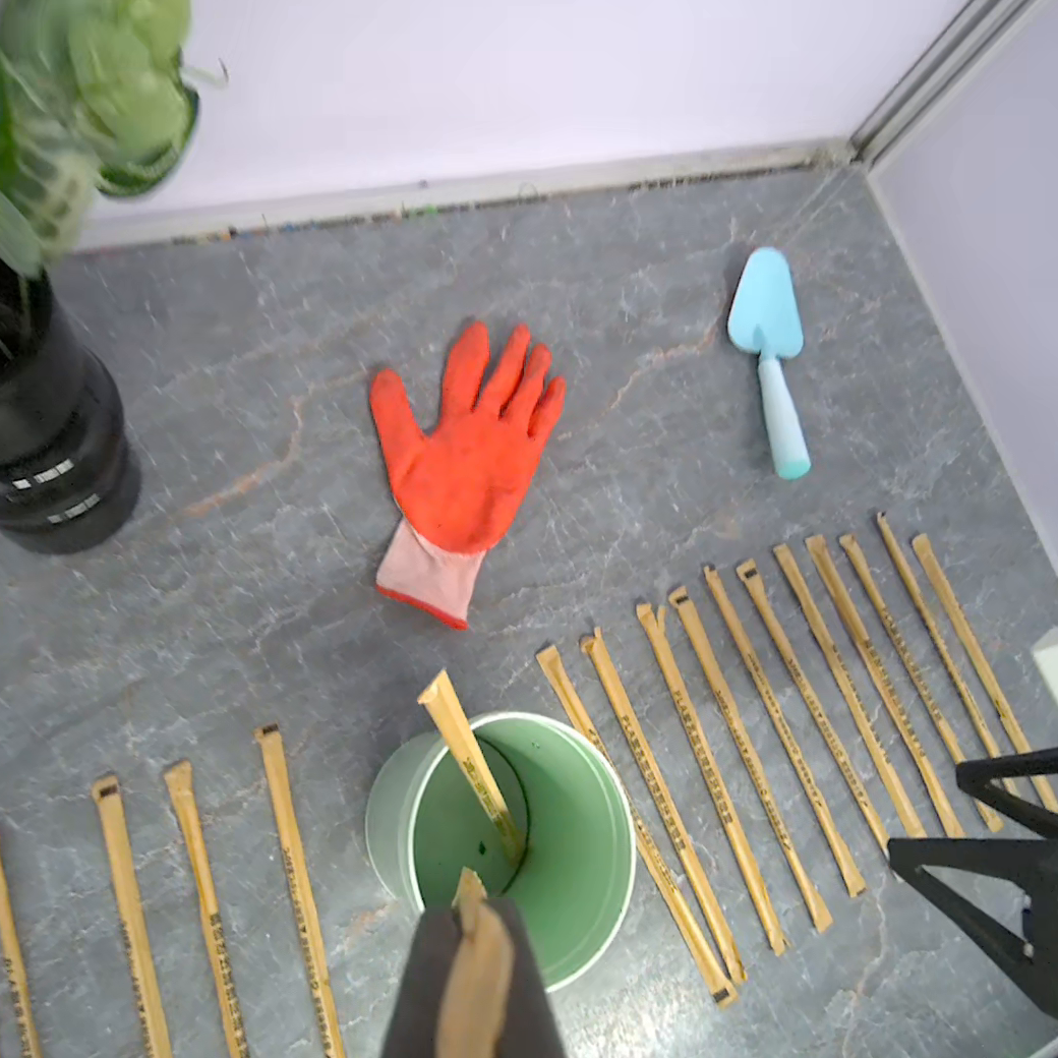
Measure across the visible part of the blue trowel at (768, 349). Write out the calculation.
Real size ~ 19.7 cm
Opposite edges: (750, 255), (794, 478)
Apparent size = sqrt((794 - 750)**2 + (478 - 255)**2) = 227 px
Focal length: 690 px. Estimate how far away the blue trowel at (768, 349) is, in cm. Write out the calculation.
Distance from the camera = focal length * real size / apparent size = 690 * 19.7 / 227 = 59.9 cm
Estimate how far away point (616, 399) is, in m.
0.55
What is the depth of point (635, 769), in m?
0.48
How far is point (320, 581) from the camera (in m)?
0.46
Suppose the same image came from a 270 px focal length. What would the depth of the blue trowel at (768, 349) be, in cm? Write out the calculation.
Distance from the camera = focal length * real size / apparent size = 270 * 19.7 / 227 = 23.4 cm
